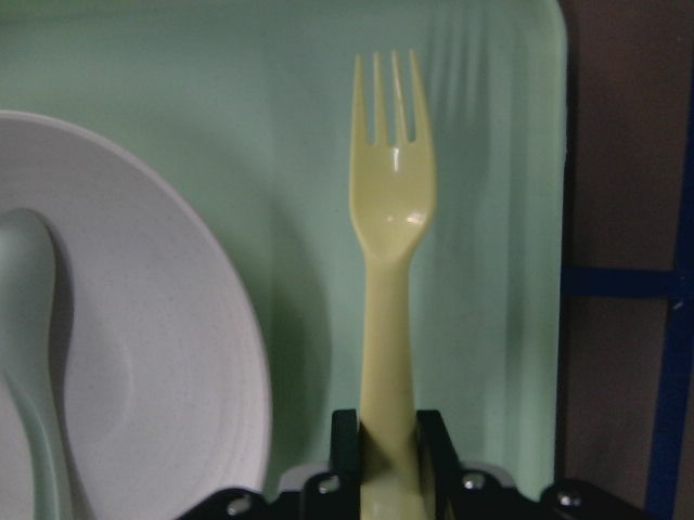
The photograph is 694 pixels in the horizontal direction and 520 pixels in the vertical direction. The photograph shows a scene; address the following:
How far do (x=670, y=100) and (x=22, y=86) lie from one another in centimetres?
23.4

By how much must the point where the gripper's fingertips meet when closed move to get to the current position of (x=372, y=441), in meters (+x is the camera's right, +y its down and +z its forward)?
(-0.005, -0.007, -0.018)

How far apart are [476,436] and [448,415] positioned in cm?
1.2

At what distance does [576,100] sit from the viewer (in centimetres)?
16.7

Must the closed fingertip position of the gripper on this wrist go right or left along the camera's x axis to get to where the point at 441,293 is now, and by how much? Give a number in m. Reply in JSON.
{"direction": "right", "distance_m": 0.021}

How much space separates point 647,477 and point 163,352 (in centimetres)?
17.9

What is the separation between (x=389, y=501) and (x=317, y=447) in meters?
0.06

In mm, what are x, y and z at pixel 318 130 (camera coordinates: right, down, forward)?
(-11, -47, 180)

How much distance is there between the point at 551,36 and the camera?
0.539 ft

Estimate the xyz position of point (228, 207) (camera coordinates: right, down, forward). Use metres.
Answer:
(-0.044, -0.020, 0.186)

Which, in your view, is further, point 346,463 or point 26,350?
point 26,350

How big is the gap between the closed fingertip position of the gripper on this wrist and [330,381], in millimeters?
35

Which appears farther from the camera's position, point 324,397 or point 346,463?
point 324,397

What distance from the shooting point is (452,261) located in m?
0.18

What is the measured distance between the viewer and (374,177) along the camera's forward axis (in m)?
0.17

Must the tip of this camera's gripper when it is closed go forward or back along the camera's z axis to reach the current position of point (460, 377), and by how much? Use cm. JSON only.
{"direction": "forward", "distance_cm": 1.9}

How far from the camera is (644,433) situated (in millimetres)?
172

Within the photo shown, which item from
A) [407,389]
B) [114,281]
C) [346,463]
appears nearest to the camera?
[346,463]

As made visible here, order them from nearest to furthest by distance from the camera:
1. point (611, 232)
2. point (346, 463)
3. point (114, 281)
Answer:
point (346, 463) < point (611, 232) < point (114, 281)

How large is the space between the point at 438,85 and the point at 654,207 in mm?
82

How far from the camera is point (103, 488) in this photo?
19.6 centimetres

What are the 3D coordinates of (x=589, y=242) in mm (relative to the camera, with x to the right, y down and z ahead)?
(81, -7, 170)

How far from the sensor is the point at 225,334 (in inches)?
7.07

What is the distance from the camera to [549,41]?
0.17m

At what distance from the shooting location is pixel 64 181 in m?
0.18

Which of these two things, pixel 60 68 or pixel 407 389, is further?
pixel 60 68

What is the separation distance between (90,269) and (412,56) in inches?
5.54
